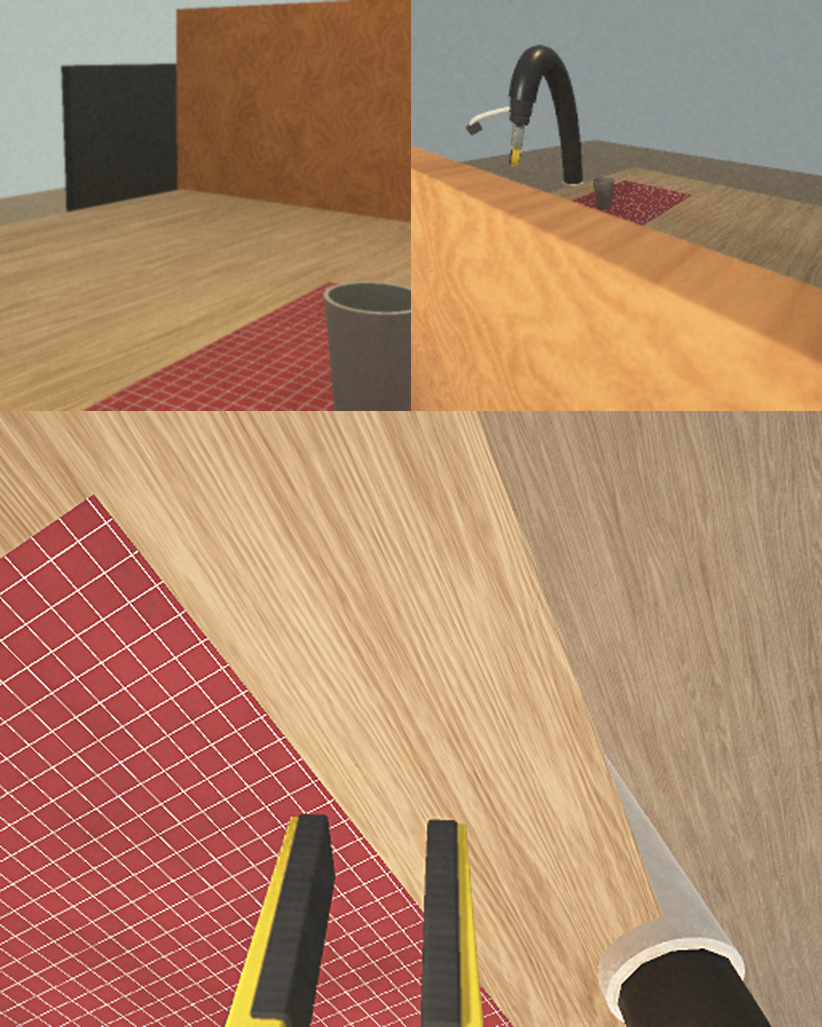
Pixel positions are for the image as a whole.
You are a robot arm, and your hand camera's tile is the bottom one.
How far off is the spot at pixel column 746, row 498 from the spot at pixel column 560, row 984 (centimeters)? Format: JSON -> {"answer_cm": 97}
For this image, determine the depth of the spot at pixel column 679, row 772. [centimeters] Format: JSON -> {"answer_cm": 129}
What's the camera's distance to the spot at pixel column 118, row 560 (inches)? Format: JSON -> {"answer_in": 10}
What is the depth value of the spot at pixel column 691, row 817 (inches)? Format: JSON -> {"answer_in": 53}
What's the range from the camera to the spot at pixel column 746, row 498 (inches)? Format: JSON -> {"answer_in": 40}
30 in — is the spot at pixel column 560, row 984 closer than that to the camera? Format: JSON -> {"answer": true}
